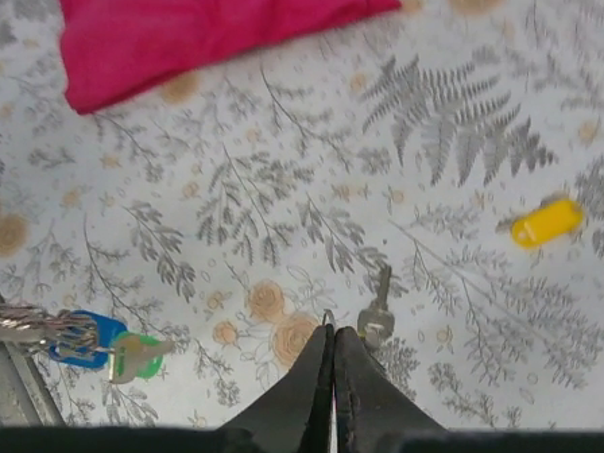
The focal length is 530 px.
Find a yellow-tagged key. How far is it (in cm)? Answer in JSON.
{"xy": [554, 219], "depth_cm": 35.2}
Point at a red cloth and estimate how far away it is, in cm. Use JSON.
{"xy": [155, 10], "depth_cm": 45.8}
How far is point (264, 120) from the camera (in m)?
0.435
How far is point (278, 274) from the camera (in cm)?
39.3
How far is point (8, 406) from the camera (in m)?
0.414
